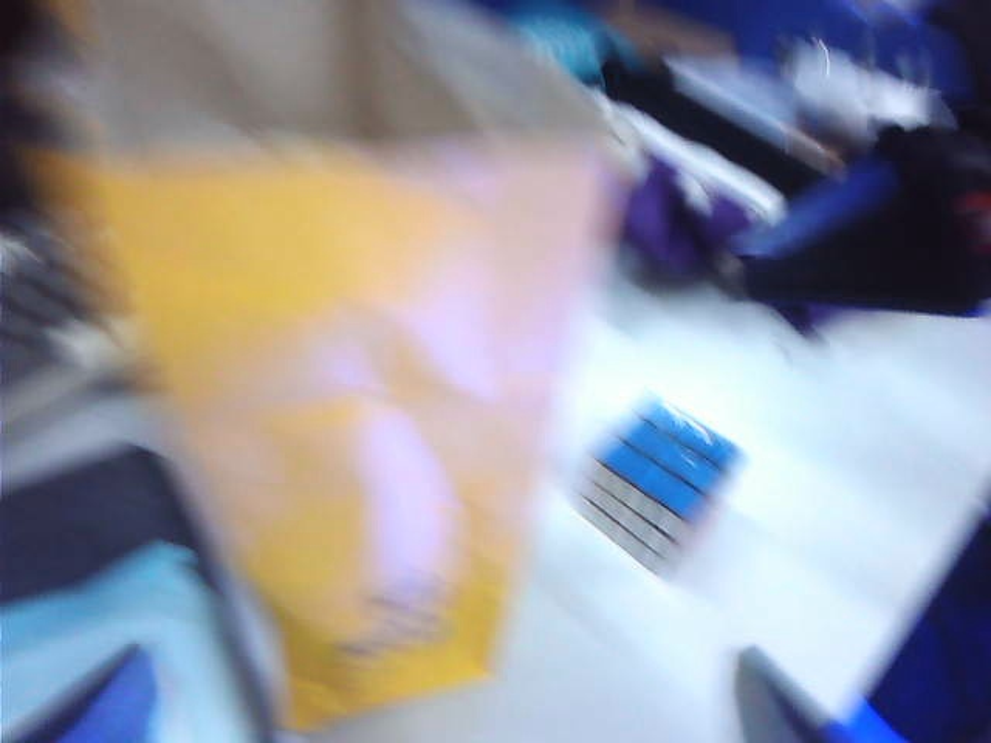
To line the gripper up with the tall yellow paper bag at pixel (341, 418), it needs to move 0.032 m left.
